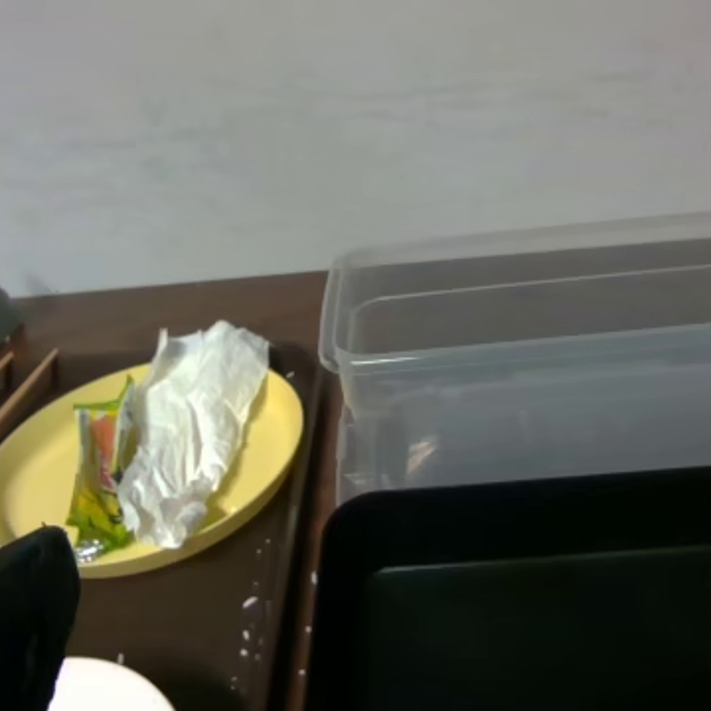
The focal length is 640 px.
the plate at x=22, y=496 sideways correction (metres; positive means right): -0.208
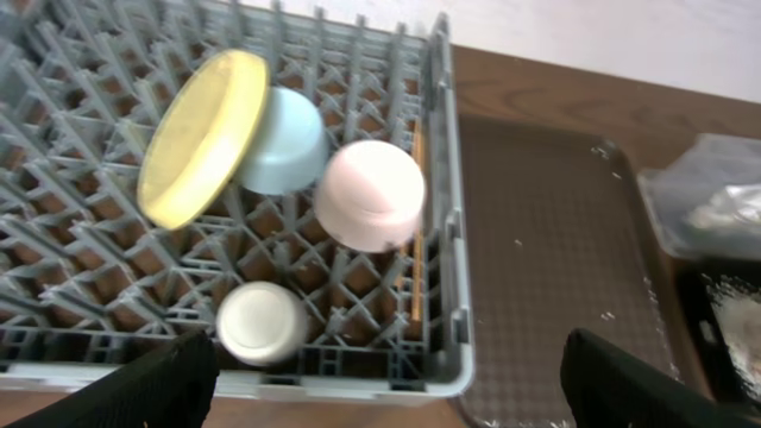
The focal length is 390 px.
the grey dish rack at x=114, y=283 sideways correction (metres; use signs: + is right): -0.261
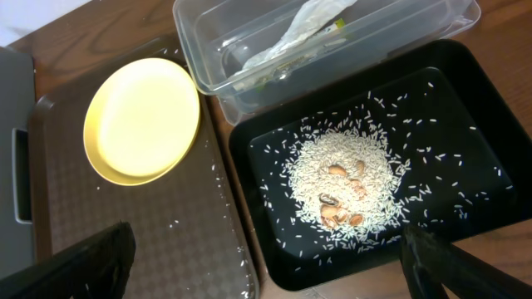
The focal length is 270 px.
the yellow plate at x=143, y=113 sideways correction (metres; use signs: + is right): -0.177
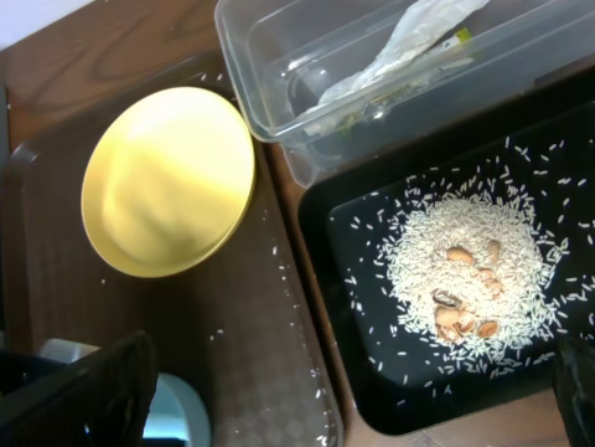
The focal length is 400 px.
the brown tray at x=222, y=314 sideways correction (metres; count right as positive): -0.111
